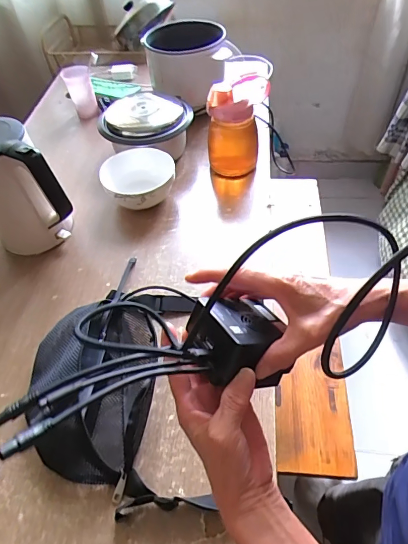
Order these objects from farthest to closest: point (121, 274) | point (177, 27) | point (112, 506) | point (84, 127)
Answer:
point (84, 127), point (177, 27), point (121, 274), point (112, 506)

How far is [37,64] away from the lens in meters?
1.562

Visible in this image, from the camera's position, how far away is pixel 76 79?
98.9 centimetres

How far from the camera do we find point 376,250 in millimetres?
1585

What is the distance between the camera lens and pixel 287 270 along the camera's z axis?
53.03 inches

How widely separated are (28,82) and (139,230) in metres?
1.251

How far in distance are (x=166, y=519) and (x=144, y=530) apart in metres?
0.029

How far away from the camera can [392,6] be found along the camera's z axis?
130.8 centimetres

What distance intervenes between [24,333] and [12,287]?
0.111 meters

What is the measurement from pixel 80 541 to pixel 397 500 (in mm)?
375

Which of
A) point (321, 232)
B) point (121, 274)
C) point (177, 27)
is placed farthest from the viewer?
point (321, 232)

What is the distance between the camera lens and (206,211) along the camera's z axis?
1.148 meters

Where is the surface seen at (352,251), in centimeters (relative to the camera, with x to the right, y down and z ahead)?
(61.2, -8.4, 158.9)

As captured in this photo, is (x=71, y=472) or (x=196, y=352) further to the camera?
(x=71, y=472)

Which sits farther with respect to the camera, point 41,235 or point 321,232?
point 321,232

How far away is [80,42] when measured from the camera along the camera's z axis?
4.566ft

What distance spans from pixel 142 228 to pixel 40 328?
11.24 inches

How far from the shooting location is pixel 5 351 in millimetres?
638

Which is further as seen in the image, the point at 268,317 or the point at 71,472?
the point at 71,472

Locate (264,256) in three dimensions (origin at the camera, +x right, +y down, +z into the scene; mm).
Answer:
(207, -55, 1328)

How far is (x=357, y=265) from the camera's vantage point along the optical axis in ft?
5.240

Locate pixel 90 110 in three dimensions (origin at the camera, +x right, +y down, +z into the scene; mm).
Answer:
(-309, -440, 1048)

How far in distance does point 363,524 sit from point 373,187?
1.666m
